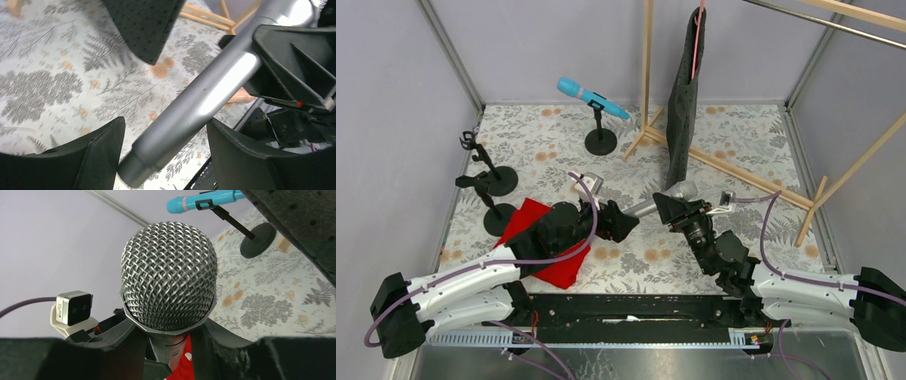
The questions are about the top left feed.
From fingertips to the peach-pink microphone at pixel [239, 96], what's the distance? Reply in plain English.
38.1 centimeters from the fingertips.
